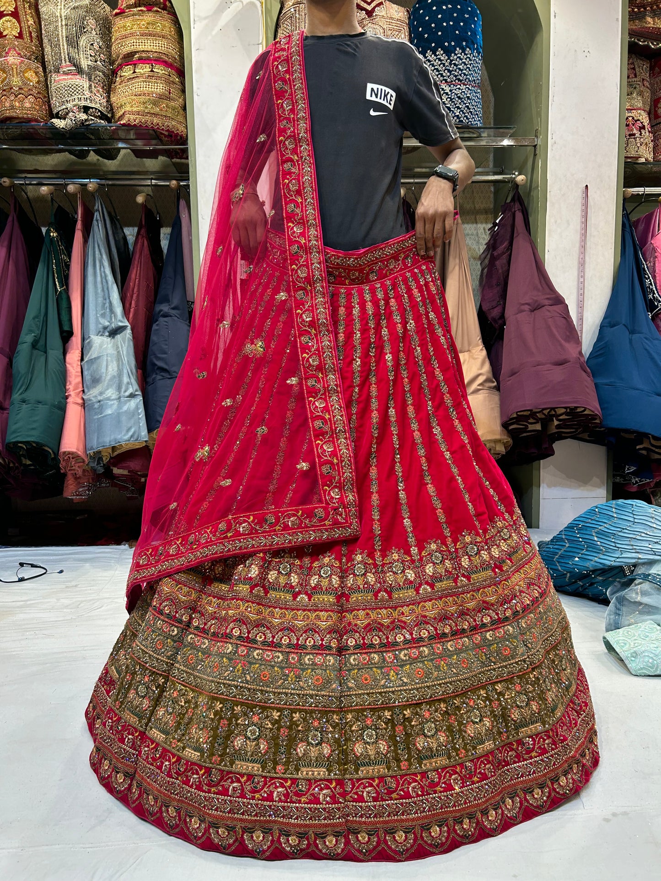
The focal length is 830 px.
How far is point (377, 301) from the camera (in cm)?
173.6
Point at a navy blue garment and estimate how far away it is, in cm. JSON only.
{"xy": [168, 332], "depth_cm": 288.7}
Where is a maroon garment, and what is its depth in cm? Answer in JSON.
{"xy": [540, 353], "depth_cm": 282.3}
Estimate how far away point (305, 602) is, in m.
1.562
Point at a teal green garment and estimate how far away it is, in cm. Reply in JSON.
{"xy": [40, 371], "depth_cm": 279.5}
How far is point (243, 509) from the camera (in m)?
1.625
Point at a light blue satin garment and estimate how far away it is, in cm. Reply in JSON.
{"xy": [108, 348], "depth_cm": 284.3}
